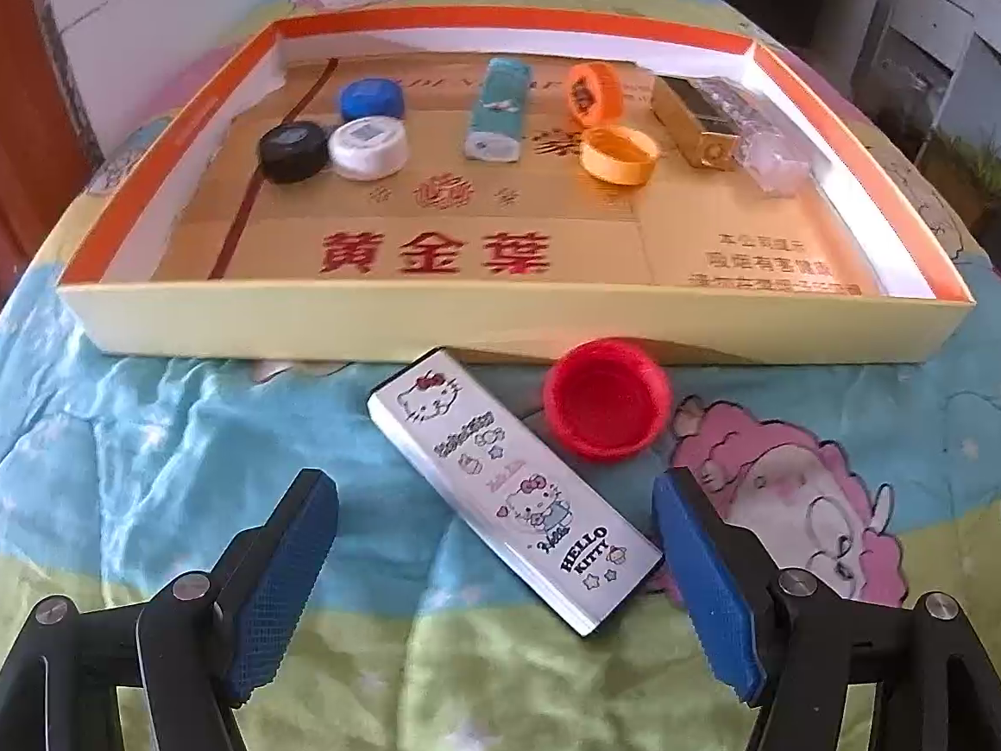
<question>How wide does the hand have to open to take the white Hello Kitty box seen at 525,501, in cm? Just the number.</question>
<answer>2.5</answer>
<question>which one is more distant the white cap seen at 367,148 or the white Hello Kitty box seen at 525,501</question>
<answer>white cap</answer>
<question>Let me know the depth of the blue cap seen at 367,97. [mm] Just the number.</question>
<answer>212</answer>
